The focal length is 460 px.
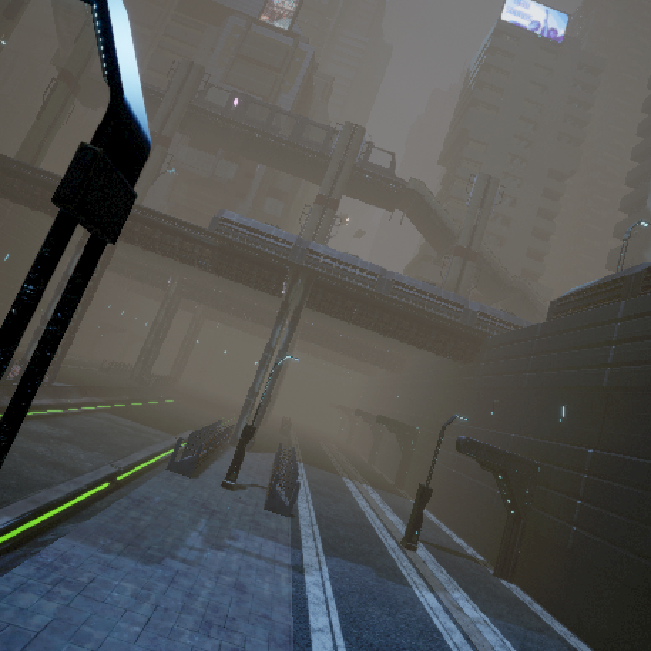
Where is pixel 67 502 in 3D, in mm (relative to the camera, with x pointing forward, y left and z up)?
(13715, 7503, -5128)

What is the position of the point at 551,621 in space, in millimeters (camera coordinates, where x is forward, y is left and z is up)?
(15417, -7615, -9898)

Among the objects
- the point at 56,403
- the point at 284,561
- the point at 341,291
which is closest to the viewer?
the point at 284,561

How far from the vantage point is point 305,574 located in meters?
12.1

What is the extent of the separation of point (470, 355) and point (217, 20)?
61.0m

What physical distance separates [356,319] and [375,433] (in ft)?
72.3

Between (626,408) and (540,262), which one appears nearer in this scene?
(626,408)

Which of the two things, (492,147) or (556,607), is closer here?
(556,607)

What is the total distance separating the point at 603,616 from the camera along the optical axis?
14097 mm

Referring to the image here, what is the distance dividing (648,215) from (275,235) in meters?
34.5

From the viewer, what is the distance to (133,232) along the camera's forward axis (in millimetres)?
29999

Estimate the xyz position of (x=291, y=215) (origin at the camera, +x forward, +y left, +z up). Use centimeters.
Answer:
(7211, 533, 1757)

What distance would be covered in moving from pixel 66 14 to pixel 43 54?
3700 cm

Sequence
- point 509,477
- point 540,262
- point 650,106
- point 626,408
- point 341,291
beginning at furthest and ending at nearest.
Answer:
point 540,262
point 650,106
point 341,291
point 509,477
point 626,408

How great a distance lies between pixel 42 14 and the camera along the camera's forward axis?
69.4m

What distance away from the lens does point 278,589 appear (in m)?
10.7

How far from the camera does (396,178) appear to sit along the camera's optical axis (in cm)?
4520

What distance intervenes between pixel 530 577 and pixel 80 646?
55.9 feet

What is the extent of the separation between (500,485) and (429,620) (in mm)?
8840

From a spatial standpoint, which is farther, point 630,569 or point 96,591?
point 630,569

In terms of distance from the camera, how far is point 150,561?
9894 millimetres

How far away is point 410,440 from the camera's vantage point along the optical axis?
121 ft

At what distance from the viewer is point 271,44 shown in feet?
193
